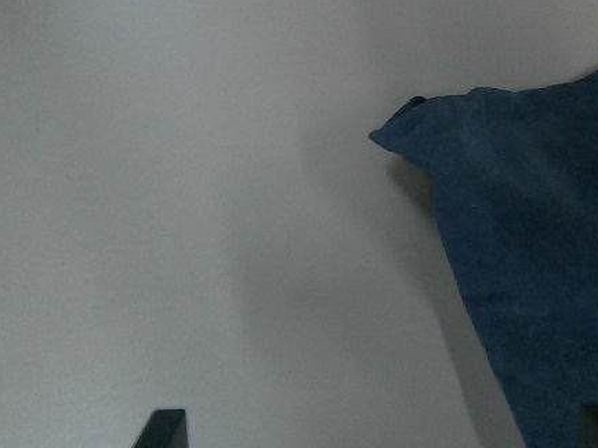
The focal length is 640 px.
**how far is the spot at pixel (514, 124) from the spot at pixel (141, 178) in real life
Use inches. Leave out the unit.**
7.1

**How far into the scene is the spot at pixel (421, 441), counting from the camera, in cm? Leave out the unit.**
26.8

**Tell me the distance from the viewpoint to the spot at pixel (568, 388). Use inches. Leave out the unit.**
10.7

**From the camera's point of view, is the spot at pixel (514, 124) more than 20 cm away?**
Yes

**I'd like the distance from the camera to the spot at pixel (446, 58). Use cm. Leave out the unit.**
32.7

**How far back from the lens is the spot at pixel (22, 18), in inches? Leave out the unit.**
13.0

